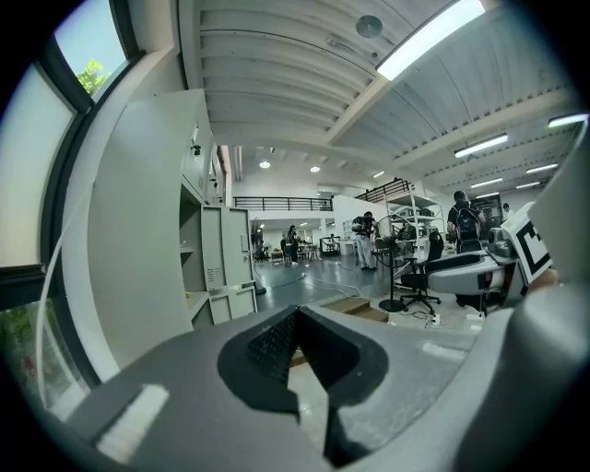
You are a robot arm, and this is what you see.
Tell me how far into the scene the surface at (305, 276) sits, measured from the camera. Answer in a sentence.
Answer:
In camera coordinates, the surface at (305, 276) has a depth of 340 centimeters.
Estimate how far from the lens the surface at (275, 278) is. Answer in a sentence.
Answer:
In this image, the depth of the surface at (275, 278) is roughly 328 centimeters.
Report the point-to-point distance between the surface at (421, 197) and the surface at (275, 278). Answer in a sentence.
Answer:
Going straight from the surface at (421, 197) to the surface at (275, 278) covers 358 centimeters.
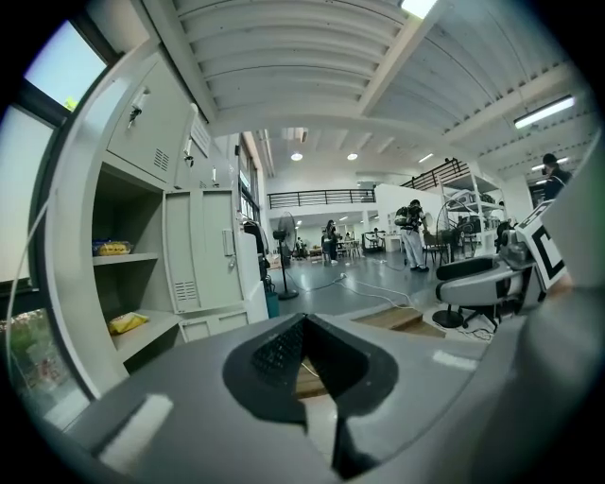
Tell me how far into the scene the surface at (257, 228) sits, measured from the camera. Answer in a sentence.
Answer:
In camera coordinates, the surface at (257, 228) has a depth of 266 centimeters.
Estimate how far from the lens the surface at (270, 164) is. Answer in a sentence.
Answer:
In this image, the depth of the surface at (270, 164) is roughly 510 centimeters.
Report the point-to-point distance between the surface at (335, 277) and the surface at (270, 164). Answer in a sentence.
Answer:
Going straight from the surface at (335, 277) to the surface at (270, 164) covers 482 centimeters.
